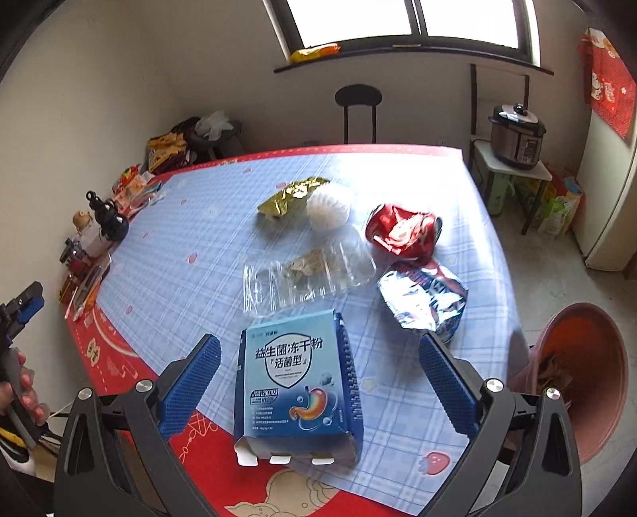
Q: With the surface at (436, 344) as zero, what's the depth of the surface at (255, 119) in cm?
A: 120.5 cm
Q: Give me the range from the camera to the surface at (260, 123). Give it in cm.
A: 131.3 cm
Q: The surface at (133, 285) is how far from the camera in cm?
A: 47.4 cm
Q: If you measured from the camera, how much farther would the surface at (419, 142) be than the surface at (327, 436) in cm?
A: 103.1 cm
